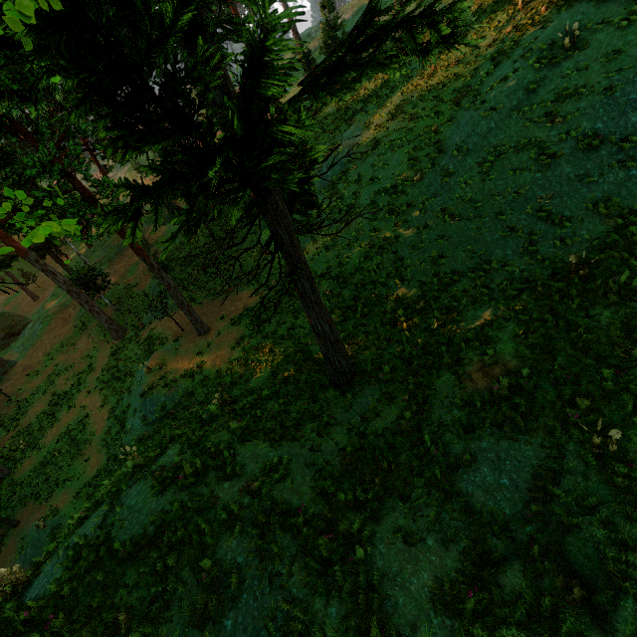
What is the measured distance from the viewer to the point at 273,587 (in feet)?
18.7

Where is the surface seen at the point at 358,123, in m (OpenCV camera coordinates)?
(2.84, -13.71, 22.44)

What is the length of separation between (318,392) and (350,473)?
14.1 feet

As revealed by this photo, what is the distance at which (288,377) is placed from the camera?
563 inches

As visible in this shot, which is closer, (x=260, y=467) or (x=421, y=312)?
(x=260, y=467)

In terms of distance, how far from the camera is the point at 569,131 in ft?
36.9

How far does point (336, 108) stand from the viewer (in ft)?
93.9

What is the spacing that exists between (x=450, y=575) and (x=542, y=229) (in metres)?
10.9

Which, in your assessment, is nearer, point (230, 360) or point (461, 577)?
point (461, 577)

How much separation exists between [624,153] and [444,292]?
686 cm

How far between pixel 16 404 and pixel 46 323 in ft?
33.1

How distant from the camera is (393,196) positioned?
1669 centimetres

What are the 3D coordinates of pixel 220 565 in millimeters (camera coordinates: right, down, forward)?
(-1920, 4844, 6238)

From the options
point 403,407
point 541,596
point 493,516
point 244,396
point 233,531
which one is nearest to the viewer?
point 541,596

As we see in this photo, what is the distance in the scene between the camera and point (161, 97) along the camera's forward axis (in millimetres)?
3986

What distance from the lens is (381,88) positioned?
2297 centimetres

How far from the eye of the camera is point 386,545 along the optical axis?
6141mm

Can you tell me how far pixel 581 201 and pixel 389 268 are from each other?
715 centimetres

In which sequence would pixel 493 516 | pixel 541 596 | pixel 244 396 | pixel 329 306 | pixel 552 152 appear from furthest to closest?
pixel 329 306, pixel 244 396, pixel 552 152, pixel 493 516, pixel 541 596

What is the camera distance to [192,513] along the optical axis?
7.48 meters

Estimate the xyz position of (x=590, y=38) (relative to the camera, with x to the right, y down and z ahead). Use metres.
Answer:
(10.14, -10.43, 11.86)

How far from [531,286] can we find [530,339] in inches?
91.8

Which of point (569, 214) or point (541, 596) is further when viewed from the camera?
point (569, 214)
